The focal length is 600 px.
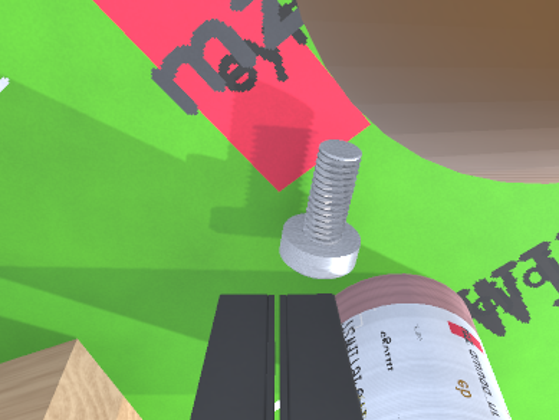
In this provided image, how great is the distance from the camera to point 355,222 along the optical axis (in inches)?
7.23

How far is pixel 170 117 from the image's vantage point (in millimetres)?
167

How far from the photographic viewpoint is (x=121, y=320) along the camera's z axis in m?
0.205

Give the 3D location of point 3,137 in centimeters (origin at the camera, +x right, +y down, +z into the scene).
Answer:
(-7.6, -2.0, 17.1)

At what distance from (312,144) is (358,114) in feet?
0.051

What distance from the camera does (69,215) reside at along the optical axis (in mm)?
183

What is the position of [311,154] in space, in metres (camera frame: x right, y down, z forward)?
(0.009, -0.016, 0.172)

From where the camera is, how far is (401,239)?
7.35 inches

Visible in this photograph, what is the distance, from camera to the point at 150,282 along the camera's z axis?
197mm

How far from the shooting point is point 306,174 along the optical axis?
0.175m

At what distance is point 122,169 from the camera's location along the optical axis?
17.5 cm
